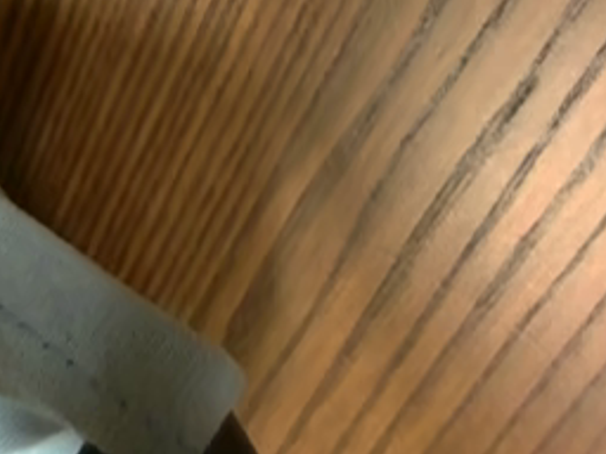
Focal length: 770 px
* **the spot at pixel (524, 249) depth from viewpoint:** 0.161 meters
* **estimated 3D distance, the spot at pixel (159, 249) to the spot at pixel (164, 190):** 0.014 meters
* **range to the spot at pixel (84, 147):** 0.142 meters
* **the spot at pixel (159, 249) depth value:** 0.155 meters
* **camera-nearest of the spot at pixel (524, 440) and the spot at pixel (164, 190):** the spot at pixel (164, 190)
